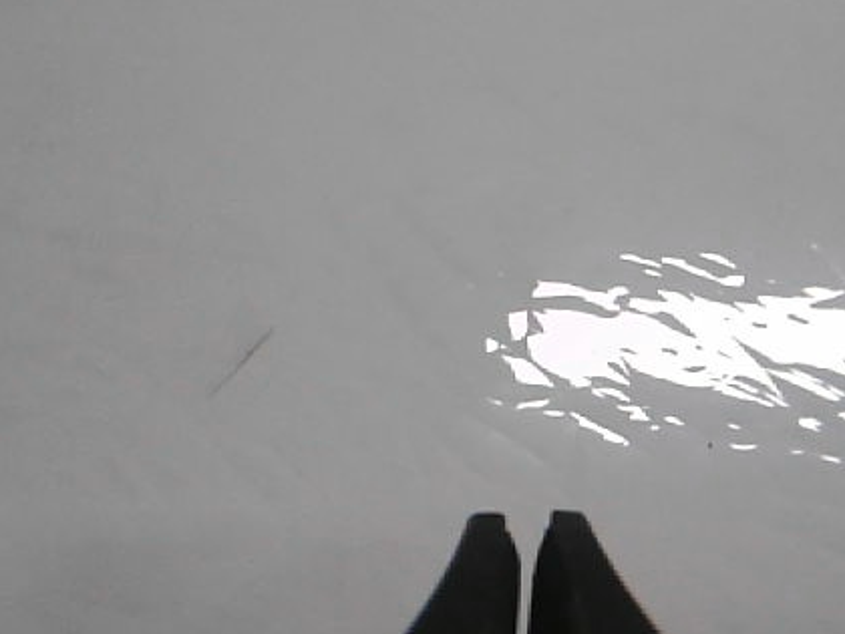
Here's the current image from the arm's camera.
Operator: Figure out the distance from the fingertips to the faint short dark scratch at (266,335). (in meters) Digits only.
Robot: 0.100
